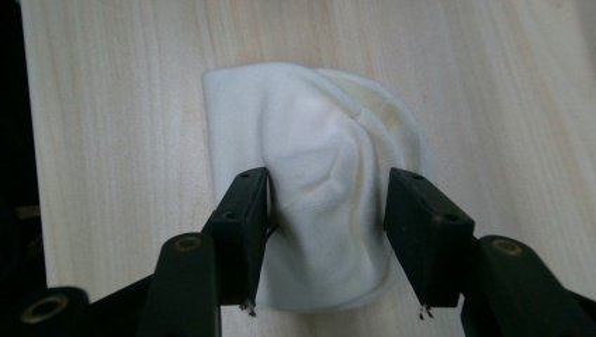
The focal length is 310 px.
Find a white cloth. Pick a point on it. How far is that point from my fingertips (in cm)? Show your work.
Where the fingertips would meet: pixel (321, 186), depth ≈ 11.2 cm
White cloth: pixel (311, 122), depth ≈ 9.8 cm
Ahead = object depth − fingertip depth = 9.8 − 11.2 = -1.4 cm
Right of the fingertips ≈ -0.4 cm
Down from the fingertips ≈ -2.1 cm
Distance = √(ahead² + right² + down²) = √((-1.4)² + (-0.4)² + (-2.1)²) = 2.6 cm
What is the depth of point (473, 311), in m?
0.062
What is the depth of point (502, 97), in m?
0.129
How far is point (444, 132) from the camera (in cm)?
12.8
